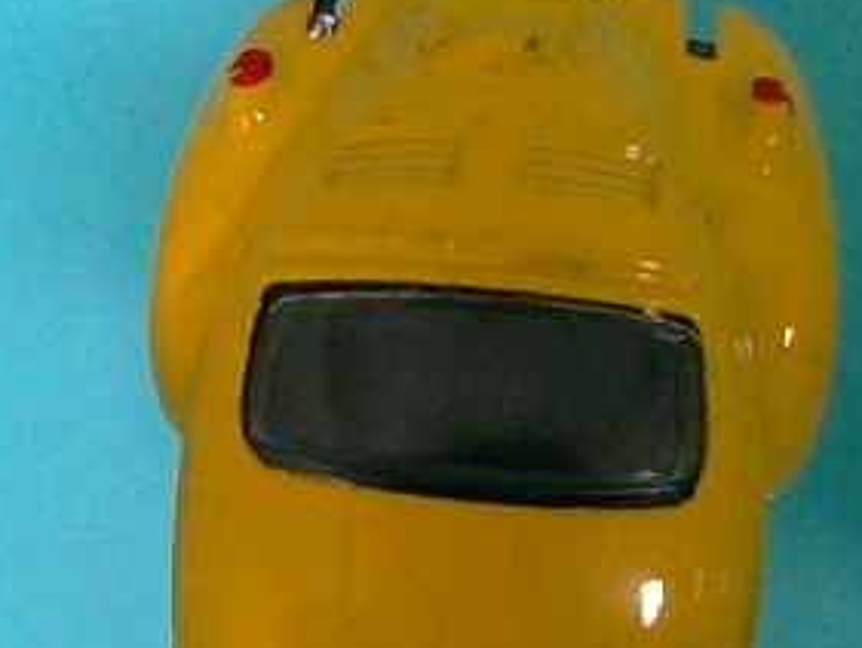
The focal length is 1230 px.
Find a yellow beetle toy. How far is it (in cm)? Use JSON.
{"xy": [458, 609], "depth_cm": 7.1}
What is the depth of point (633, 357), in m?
0.070
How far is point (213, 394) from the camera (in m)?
0.076
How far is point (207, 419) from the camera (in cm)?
7.6
